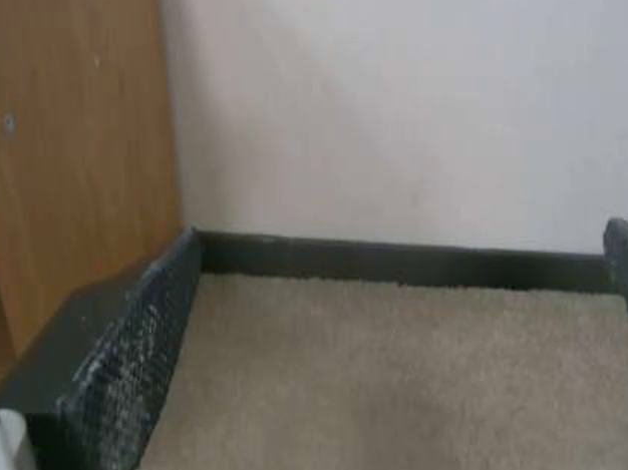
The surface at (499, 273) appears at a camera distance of 752 millimeters.
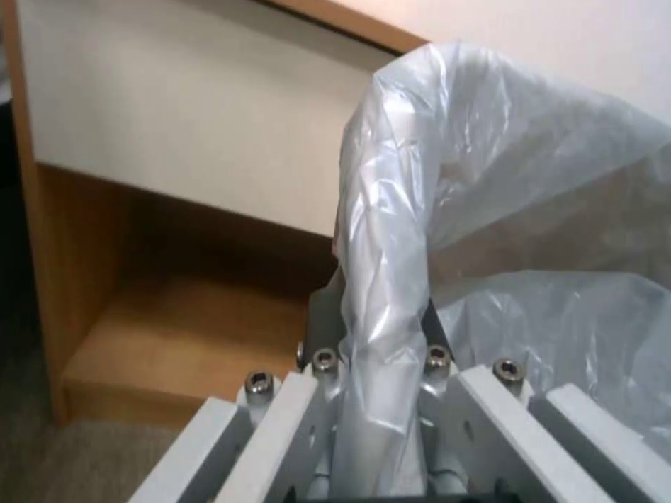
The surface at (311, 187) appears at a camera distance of 346 millimeters.
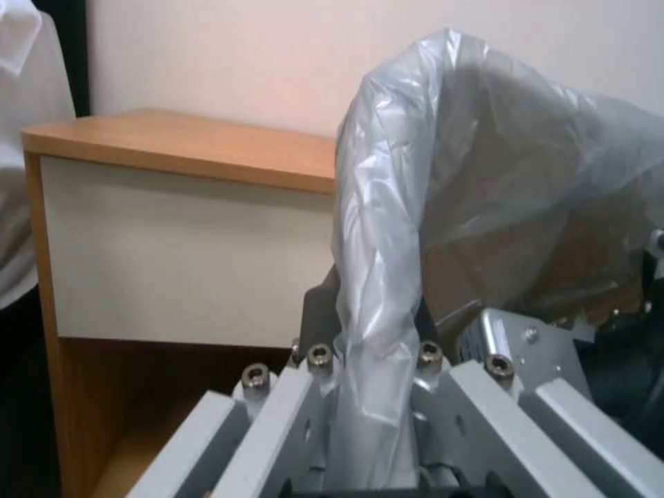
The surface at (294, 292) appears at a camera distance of 390 millimeters.
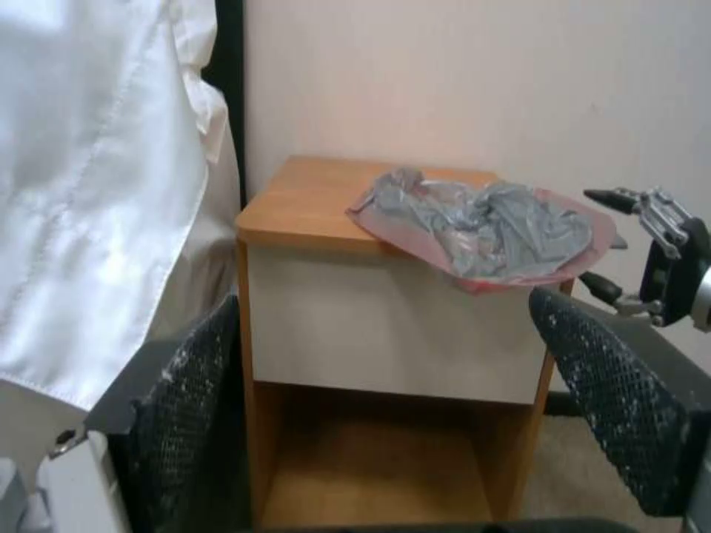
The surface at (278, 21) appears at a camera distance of 642 millimeters.
